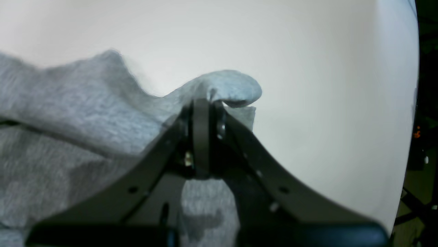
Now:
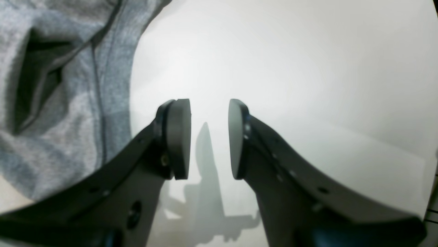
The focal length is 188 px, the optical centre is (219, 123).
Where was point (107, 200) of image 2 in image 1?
on the gripper
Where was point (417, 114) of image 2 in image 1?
out of view
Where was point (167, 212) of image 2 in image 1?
out of view
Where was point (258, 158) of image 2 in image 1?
on the gripper
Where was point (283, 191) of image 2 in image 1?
on the gripper
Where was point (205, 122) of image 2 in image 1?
out of view
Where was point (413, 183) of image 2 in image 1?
out of view
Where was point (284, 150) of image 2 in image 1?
on the gripper
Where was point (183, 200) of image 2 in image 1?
out of view
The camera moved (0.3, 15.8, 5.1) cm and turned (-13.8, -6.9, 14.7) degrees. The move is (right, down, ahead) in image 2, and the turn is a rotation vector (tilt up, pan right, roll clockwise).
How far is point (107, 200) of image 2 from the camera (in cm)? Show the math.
In image 1: it moves with the camera, so can't triangulate
Depth by eye ≈ 5.2 cm
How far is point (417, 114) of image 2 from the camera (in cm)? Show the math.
In image 1: out of view, so can't triangulate
Depth by eye ≈ 25.1 cm
